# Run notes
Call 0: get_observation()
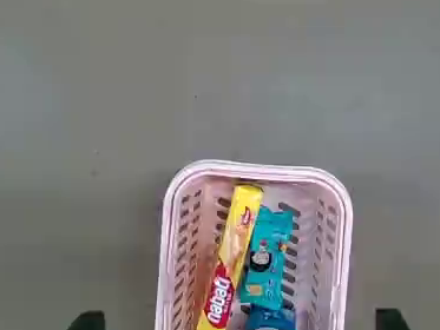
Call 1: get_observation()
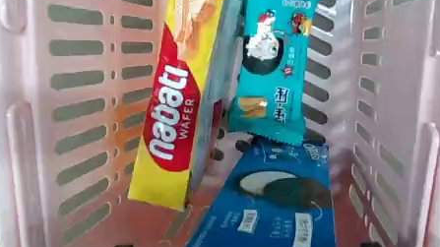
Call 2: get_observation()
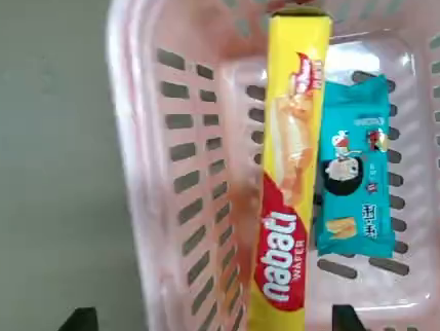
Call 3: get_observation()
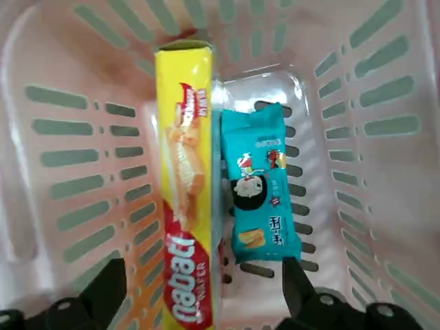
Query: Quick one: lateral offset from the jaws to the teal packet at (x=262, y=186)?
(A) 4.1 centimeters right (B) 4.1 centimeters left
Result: A
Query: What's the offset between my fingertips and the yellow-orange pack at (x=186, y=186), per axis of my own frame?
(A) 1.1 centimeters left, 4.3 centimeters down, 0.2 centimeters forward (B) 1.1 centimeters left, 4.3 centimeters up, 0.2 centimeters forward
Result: B
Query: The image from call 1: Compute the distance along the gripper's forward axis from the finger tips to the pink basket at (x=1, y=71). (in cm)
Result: 1.2 centimeters
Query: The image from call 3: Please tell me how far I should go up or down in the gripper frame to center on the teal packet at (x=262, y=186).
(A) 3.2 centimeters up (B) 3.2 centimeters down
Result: A
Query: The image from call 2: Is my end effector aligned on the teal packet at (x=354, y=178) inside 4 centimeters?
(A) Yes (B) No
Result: B
